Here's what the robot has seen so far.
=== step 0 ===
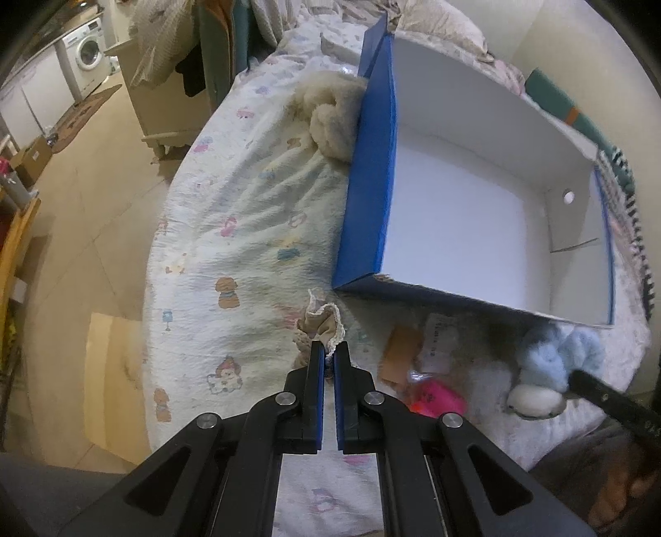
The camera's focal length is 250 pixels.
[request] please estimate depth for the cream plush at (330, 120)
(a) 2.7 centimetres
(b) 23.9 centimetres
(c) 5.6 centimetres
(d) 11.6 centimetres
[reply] b
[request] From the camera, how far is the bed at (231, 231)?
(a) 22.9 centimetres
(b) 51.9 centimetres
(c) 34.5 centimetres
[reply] a
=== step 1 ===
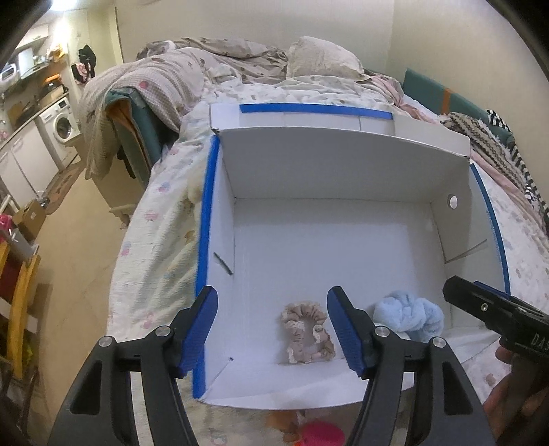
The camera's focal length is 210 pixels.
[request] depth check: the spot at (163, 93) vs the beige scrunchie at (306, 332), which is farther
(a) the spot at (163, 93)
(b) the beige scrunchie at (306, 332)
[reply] a
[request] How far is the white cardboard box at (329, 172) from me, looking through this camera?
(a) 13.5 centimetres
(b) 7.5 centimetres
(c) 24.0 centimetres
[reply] c
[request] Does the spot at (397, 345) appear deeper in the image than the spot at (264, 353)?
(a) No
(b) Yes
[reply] a
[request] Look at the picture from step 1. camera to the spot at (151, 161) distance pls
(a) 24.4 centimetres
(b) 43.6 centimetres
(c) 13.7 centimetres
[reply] b
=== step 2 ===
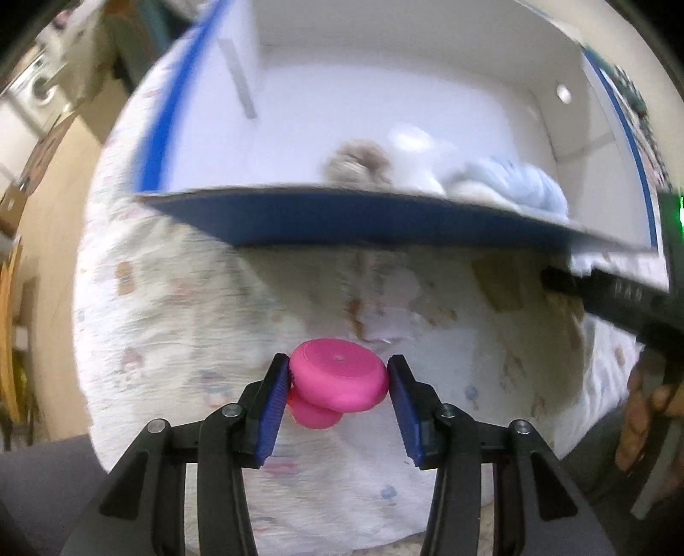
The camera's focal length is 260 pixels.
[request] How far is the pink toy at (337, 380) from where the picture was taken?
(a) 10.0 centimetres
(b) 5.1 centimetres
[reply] a
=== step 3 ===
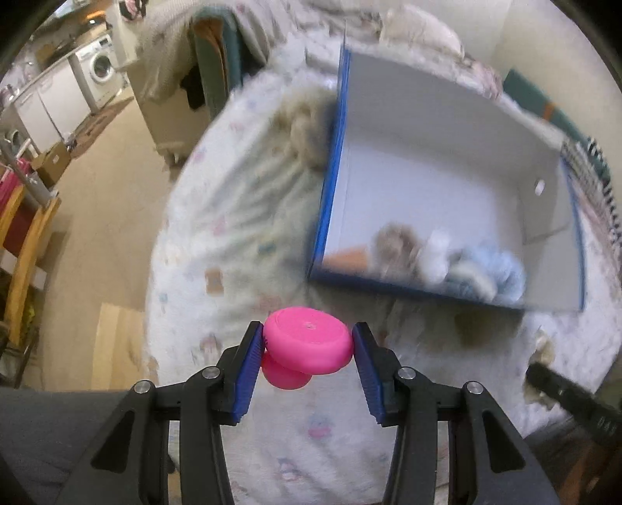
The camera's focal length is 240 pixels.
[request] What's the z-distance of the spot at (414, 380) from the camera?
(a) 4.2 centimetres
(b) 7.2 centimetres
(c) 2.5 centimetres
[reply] b
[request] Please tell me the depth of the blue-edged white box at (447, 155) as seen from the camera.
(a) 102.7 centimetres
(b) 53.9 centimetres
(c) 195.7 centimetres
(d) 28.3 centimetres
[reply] d
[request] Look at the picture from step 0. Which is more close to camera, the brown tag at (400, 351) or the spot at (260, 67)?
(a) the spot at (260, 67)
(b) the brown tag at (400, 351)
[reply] b
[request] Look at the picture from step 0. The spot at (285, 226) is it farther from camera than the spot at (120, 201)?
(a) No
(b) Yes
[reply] a
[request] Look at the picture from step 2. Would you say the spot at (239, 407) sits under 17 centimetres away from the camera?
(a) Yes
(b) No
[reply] a
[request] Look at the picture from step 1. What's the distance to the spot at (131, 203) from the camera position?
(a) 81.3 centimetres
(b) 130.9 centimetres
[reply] a
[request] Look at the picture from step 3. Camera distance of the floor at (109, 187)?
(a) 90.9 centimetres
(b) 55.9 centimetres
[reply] a
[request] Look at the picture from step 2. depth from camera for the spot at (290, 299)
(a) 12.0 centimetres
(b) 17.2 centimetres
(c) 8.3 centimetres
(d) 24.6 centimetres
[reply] b
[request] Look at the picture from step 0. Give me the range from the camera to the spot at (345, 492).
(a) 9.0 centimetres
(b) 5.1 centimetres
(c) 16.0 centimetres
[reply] c
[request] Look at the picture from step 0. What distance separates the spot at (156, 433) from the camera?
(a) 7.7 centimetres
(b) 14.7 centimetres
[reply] b
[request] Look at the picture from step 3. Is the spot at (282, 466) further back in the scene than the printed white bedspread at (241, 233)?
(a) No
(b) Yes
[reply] a
